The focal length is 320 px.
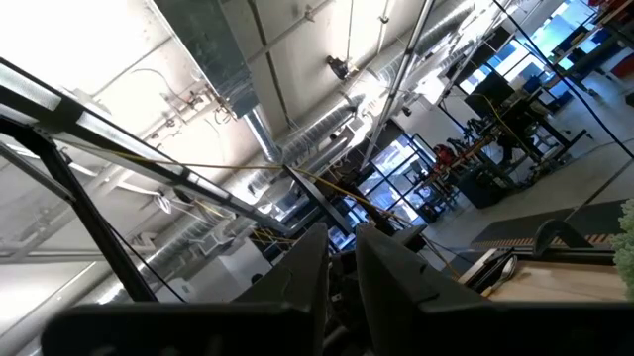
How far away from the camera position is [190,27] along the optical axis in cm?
175.2

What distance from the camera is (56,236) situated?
303.8cm

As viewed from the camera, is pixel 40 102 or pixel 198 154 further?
pixel 198 154

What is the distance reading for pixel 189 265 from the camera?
4.813 metres

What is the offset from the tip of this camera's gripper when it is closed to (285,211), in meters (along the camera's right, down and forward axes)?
(-0.473, 0.469, 5.054)

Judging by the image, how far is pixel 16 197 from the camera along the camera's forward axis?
7.832ft

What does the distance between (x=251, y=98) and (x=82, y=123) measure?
1324mm

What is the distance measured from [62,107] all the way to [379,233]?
1.821m

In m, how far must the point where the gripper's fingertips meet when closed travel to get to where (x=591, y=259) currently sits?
0.640

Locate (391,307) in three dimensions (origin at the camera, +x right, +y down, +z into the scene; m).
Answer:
(0.017, 0.028, 0.072)

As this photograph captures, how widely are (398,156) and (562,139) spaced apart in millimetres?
2102

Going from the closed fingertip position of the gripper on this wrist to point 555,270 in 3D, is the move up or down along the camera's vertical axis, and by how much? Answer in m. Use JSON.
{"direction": "down", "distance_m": 0.152}

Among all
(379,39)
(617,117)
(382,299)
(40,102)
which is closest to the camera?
(382,299)

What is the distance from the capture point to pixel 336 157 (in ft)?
16.603

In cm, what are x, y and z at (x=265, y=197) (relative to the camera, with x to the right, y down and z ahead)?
(-73.0, 24.8, 483.0)

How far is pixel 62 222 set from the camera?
8.874 ft

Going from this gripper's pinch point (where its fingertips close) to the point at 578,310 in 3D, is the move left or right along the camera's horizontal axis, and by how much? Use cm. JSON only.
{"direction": "right", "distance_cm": 1.9}

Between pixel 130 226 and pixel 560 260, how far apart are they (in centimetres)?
413.5

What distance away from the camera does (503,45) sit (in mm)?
4377

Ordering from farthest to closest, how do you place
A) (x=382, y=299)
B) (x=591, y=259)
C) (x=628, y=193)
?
(x=628, y=193)
(x=591, y=259)
(x=382, y=299)

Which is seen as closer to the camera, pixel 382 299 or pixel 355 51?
pixel 382 299

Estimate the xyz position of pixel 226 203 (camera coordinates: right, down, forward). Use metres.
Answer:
(-0.979, 0.249, 3.563)

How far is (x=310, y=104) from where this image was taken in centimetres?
438.2

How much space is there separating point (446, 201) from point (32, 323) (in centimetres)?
542.4

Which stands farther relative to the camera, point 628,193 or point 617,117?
point 617,117

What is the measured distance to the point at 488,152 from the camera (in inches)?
171.40

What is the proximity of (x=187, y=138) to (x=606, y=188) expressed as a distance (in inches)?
144.05
